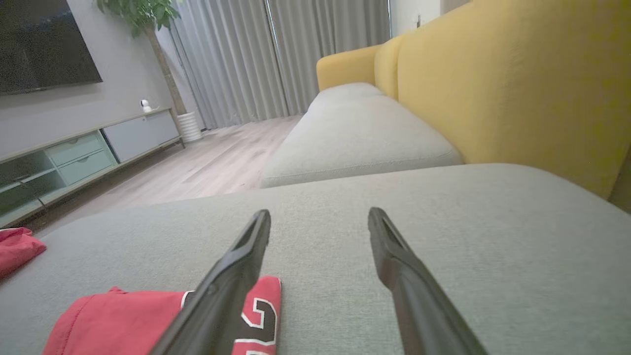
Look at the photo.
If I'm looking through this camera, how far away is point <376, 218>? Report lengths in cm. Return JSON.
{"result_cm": 10}
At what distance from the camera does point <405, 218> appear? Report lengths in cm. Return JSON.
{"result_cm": 31}
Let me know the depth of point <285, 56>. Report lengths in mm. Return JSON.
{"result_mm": 3408}
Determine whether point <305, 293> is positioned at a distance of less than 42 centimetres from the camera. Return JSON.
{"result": true}
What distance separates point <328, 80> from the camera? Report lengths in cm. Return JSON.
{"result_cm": 274}
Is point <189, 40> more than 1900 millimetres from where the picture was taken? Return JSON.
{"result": true}
